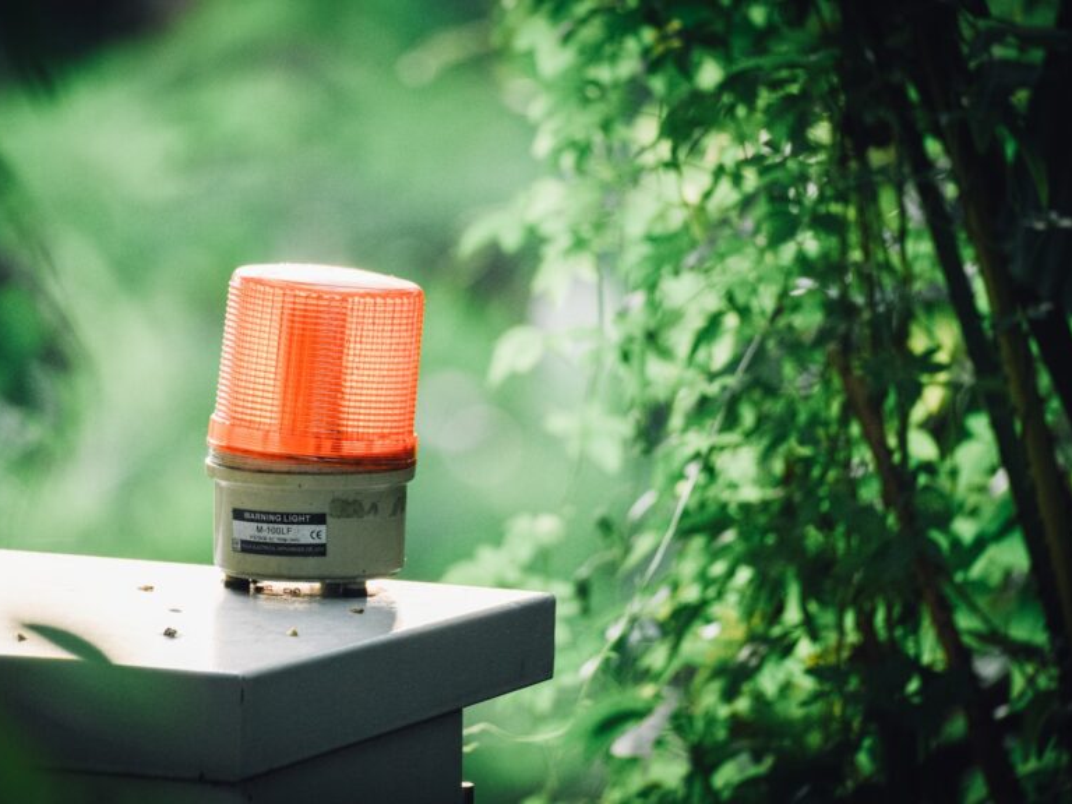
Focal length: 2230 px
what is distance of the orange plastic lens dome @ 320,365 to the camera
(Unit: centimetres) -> The distance between the lens and the orange plastic lens dome @ 320,365 is 108.3 centimetres.
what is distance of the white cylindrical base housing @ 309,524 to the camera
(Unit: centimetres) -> The distance between the lens and the white cylindrical base housing @ 309,524 is 106.7 centimetres.
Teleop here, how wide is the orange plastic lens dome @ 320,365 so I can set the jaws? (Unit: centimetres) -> To fit around the orange plastic lens dome @ 320,365, the fingers should spread 9.9 centimetres.
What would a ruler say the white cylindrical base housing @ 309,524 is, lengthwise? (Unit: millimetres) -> In the real world, the longest dimension of the white cylindrical base housing @ 309,524 is about 92 millimetres.
